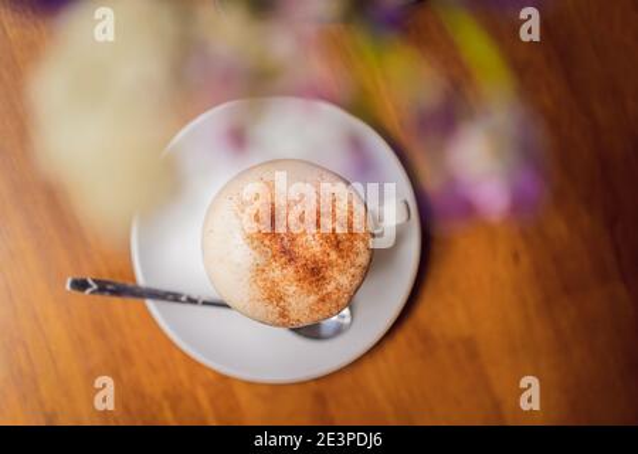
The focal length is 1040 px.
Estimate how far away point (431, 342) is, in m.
0.573
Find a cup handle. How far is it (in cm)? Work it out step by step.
Pixel: (389, 223)
Edges: (372, 247), (406, 200)
Apparent span = √((406 − 372)² + (247 − 200)²) = 58 px
True span ≈ 3.0 cm
Depth = focal length × true span ÷ apparent span = 1040 × 3.0 ÷ 58 = 53.8 cm
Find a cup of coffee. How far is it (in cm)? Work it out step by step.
Pixel: (294, 240)
Edges: (204, 264), (409, 212)
Apparent span = √((409 − 204)² + (264 − 212)²) = 211 px
True span ≈ 10.4 cm
Depth = focal length × true span ÷ apparent span = 1040 × 10.4 ÷ 211 = 51.3 cm
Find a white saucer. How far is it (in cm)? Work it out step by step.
Pixel: (185, 223)
Edges: (233, 376), (312, 101)
Apparent span = √((312 − 233)² + (376 − 101)²) = 286 px
True span ≈ 15.2 cm
Depth = focal length × true span ÷ apparent span = 1040 × 15.2 ÷ 286 = 55.3 cm
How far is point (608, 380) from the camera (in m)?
0.583
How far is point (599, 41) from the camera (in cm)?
57.3
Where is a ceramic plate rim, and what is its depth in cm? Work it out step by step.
Pixel: (326, 369)
Edges: (179, 346), (394, 153)
Apparent span = √((394 − 179)² + (346 − 153)²) = 289 px
True span ≈ 15.3 cm
Depth = focal length × true span ÷ apparent span = 1040 × 15.3 ÷ 289 = 55.1 cm
